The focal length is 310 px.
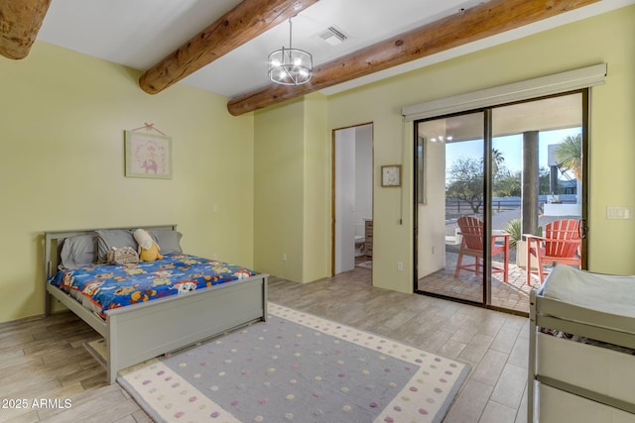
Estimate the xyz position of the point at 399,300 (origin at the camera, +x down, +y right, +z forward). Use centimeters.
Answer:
(109, 100, 375)

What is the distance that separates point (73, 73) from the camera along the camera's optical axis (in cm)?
344

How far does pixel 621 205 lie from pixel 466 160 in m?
1.43

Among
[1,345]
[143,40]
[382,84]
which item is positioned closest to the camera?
[1,345]

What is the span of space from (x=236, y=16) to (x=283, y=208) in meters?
2.80

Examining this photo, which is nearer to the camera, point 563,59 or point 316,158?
point 563,59

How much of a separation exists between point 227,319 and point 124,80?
10.6 ft

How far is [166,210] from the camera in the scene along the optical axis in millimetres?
4246

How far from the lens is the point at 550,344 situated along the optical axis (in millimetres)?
1335

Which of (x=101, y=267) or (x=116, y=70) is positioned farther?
(x=116, y=70)

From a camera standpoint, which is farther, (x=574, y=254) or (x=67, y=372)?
(x=574, y=254)

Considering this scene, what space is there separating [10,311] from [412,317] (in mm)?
4139

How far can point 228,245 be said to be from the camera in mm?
4980

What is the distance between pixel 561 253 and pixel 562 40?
2102 mm

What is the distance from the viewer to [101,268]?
302 cm

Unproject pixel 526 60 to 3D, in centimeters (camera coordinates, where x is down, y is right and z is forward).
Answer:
(-154, 213, 313)

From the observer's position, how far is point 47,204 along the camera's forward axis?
329 centimetres

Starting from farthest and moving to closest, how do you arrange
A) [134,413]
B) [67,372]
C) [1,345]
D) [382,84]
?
[382,84] → [1,345] → [67,372] → [134,413]

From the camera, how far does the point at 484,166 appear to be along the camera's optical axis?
3.49 metres

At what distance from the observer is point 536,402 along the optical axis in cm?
147

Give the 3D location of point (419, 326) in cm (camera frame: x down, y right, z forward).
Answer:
(112, 99, 299)

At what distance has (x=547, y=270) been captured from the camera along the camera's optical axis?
3.46 metres

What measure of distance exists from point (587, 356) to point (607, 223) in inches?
86.9
